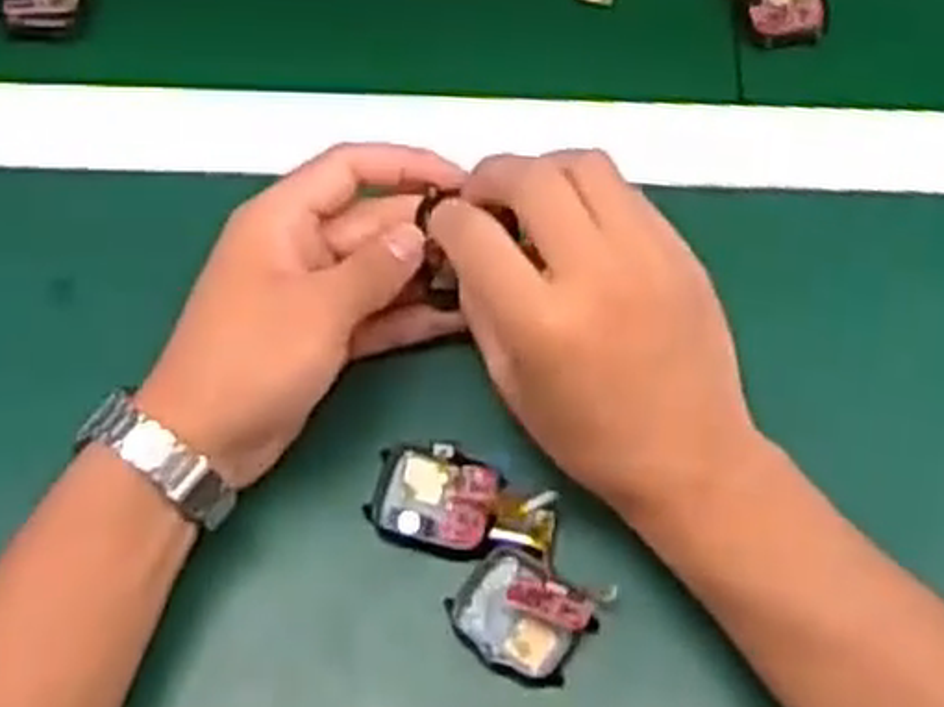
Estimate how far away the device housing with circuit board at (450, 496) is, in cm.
49.2
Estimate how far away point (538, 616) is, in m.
0.470
